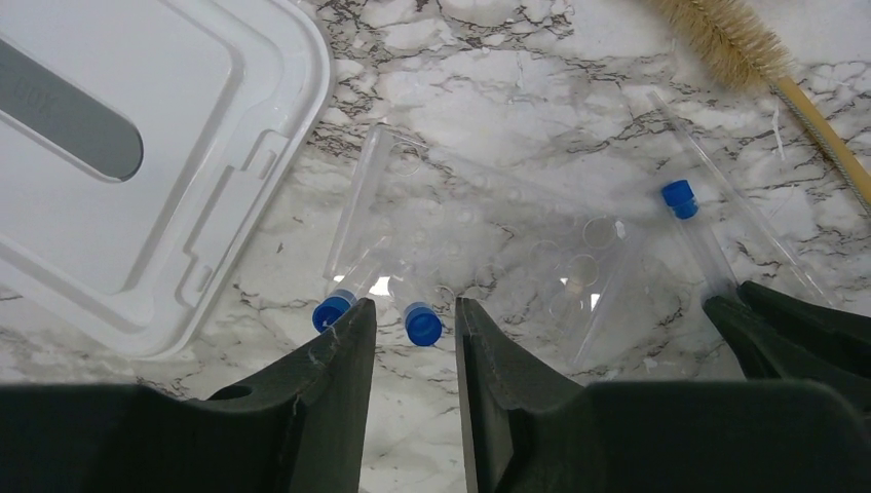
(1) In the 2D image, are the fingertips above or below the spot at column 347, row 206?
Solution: The fingertips appear below the spot at column 347, row 206 in the 2D image.
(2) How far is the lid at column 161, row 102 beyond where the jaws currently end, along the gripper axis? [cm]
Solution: Estimated 11.6 cm.
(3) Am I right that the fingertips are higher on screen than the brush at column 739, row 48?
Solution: No.
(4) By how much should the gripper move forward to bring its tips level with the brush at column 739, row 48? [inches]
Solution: About 4.4 in, forward only.
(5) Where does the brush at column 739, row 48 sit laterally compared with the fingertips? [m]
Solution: Probably 0.140 m right.
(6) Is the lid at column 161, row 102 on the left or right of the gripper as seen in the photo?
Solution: Easy: left.
